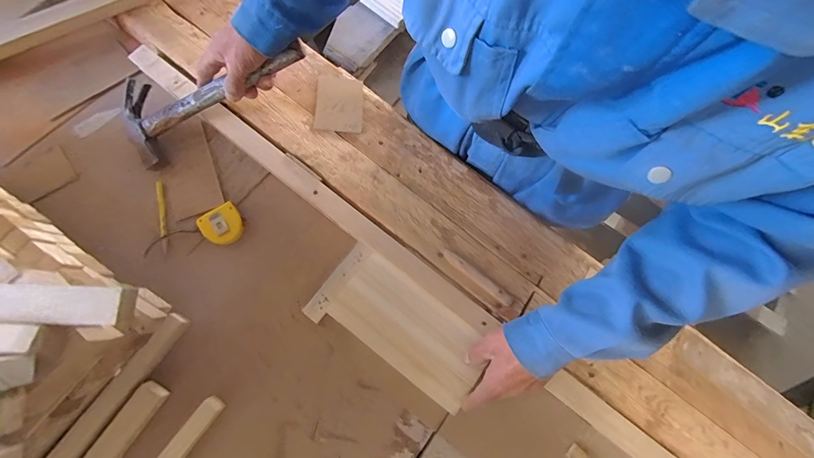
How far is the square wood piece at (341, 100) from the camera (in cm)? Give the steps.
Edges: (338, 76), (338, 132)
Actual size across the view ≈ 9.1 cm
Size in the image = 132 - 76 = 56 px
Focal length ≈ 340 px
Depth = focal length * actual size / size in the image = 340 * 9.1 / 56 = 55.2 cm
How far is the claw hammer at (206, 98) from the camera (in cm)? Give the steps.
Edges: (140, 160), (299, 42)
Actual size across the view ≈ 27.9 cm
Size in the image = sqrt((299 - 140)^2 + (160 - 42)^2) = 198 px
Depth = focal length * actual size / size in the image = 340 * 27.9 / 198 = 47.9 cm
